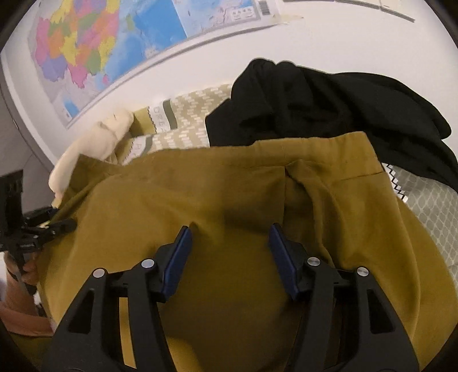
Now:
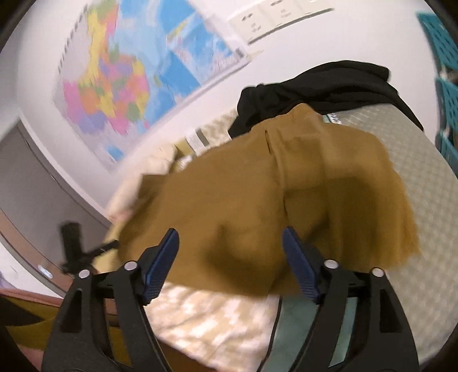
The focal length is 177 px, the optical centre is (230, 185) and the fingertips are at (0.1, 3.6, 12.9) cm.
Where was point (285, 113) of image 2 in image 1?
[327, 136]
